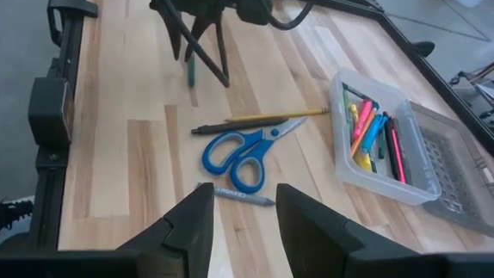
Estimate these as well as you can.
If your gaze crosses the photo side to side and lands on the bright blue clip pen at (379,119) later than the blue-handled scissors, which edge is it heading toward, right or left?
right

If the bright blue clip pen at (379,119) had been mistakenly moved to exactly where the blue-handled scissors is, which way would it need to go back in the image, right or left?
right

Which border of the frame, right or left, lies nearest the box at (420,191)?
right

